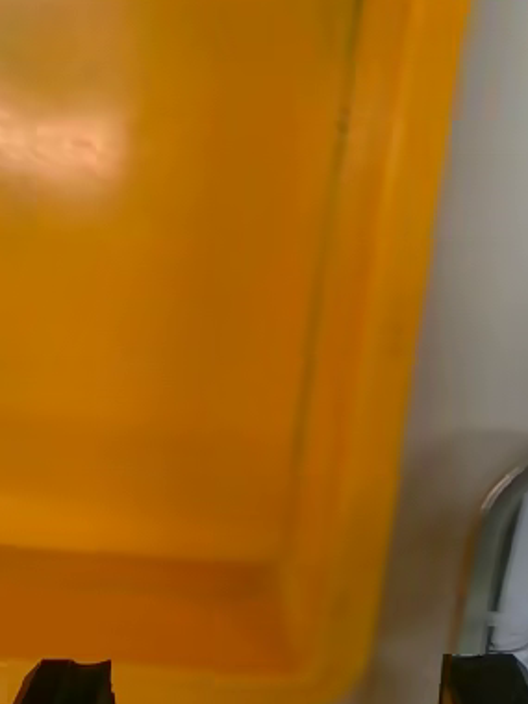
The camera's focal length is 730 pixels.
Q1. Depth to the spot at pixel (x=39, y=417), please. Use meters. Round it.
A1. The depth is 0.27 m.

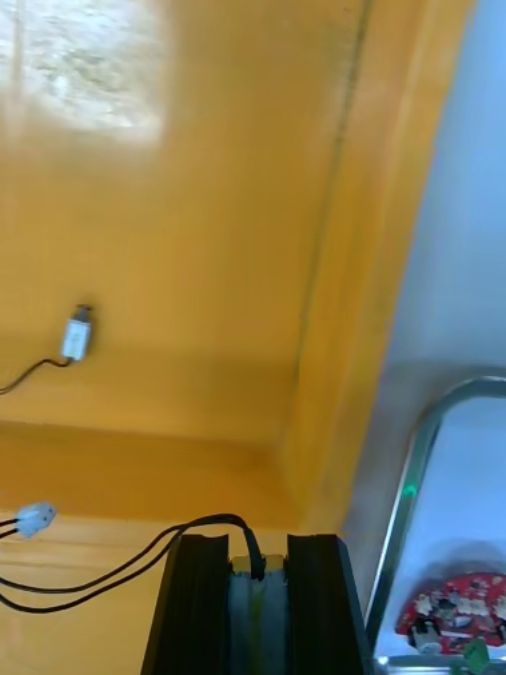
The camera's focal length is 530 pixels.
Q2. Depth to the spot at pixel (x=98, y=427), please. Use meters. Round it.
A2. The depth is 0.30 m.

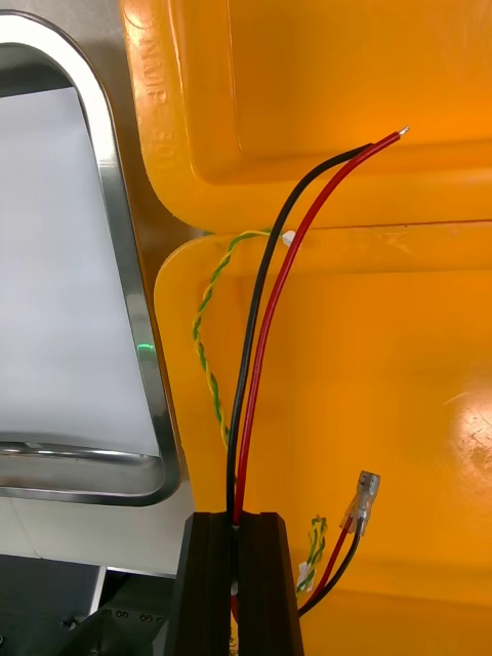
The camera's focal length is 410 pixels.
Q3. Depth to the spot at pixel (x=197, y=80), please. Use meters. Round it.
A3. The depth is 0.13 m.

